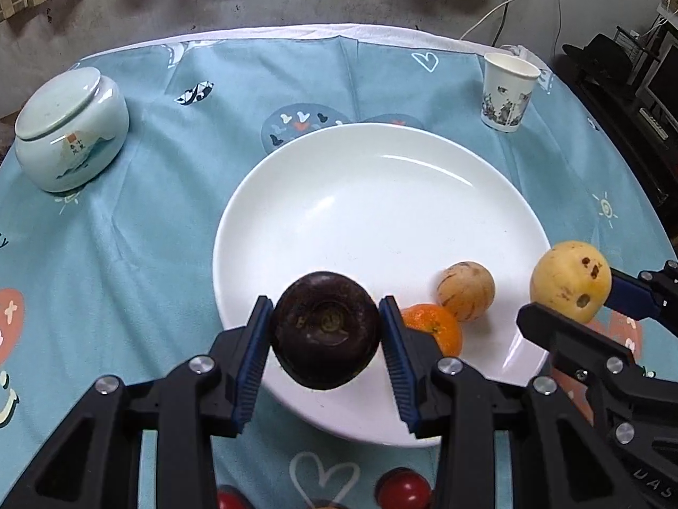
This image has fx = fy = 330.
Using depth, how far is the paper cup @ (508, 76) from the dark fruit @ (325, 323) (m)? Straight line: 0.333 m.
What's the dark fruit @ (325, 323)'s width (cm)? Something like 4.0 cm.
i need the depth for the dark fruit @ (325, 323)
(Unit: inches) Looks like 4.3 in.
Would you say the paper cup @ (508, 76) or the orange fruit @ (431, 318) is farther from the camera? The paper cup.
